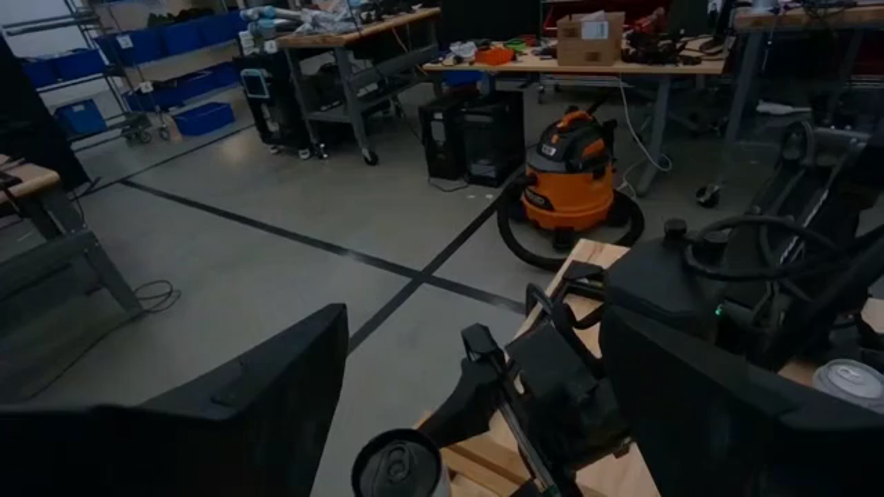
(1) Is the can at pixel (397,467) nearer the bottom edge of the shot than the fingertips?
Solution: Yes.
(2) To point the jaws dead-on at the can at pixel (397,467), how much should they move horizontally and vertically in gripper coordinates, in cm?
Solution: It's 3.9 centimetres left and 15.5 centimetres down.
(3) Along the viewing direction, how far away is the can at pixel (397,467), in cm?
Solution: It's roughly 26.4 centimetres from the lens.
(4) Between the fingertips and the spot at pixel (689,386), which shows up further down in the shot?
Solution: In the shot, the spot at pixel (689,386) appears further down.
